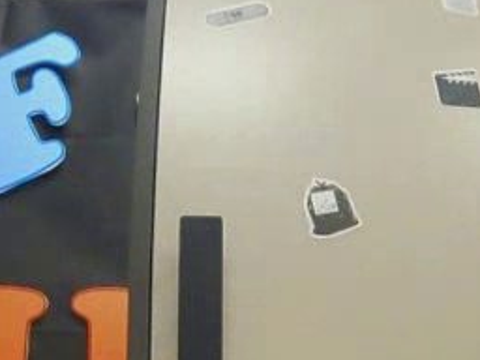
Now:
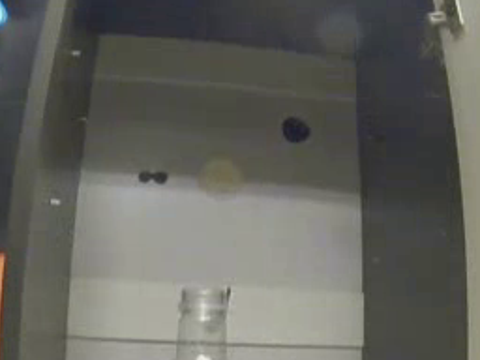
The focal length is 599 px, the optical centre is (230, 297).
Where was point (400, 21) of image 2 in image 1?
hidden
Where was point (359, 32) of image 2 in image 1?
hidden
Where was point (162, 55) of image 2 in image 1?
hidden
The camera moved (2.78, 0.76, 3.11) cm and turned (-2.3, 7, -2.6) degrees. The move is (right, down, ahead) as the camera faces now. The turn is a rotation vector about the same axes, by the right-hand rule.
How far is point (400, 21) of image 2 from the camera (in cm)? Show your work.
In image 1: hidden, so can't triangulate
Depth by eye ~ 54.8 cm
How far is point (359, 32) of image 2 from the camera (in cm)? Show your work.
In image 1: hidden, so can't triangulate
Depth by eye ~ 61.6 cm
